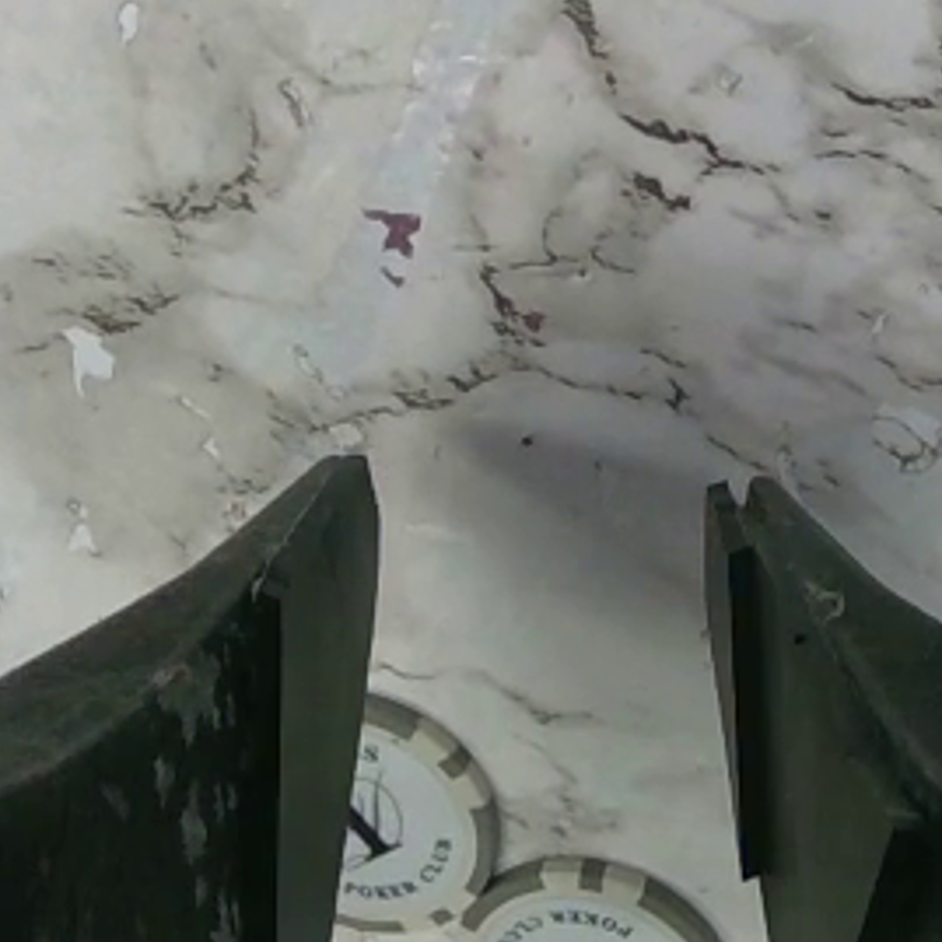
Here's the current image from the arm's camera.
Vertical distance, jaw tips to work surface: 1.6 centimetres
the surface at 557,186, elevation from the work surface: 0.0 centimetres
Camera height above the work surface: 14.3 centimetres
